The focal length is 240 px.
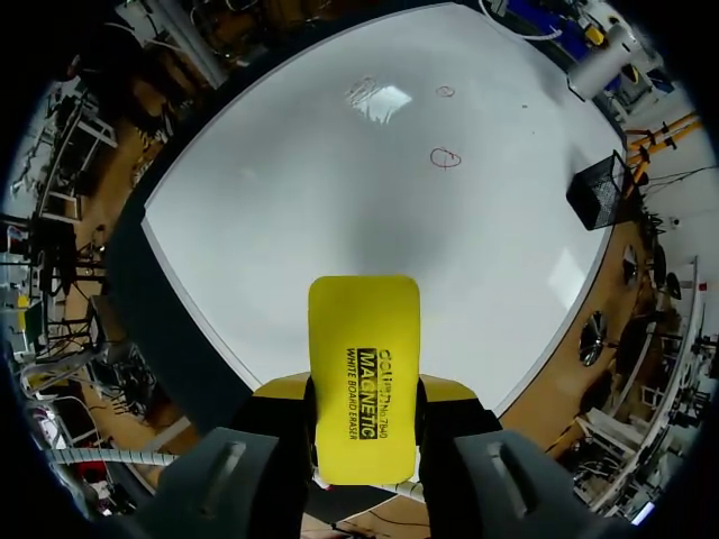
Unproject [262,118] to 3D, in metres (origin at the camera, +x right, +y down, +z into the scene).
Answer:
(-0.140, -0.213, 0.249)

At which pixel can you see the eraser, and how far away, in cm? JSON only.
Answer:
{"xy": [364, 326], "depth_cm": 9.8}

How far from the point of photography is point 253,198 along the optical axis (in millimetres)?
246

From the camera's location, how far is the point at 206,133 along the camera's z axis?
25.1 centimetres

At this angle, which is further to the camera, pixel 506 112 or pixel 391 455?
pixel 506 112

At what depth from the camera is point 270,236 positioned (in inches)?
9.59

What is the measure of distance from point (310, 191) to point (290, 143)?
0.076 m

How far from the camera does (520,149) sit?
0.790 feet

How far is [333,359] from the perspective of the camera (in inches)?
3.74

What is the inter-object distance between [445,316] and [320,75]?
36.5 cm

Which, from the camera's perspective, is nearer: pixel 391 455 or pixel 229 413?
pixel 391 455

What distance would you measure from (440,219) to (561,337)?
236 millimetres

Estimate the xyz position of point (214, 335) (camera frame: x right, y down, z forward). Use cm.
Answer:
(-18.6, 7.4, 24.1)

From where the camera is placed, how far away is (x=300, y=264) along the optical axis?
0.242m

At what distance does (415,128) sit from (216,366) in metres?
0.385

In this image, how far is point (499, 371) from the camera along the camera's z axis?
23.4 centimetres

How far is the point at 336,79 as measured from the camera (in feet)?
0.817
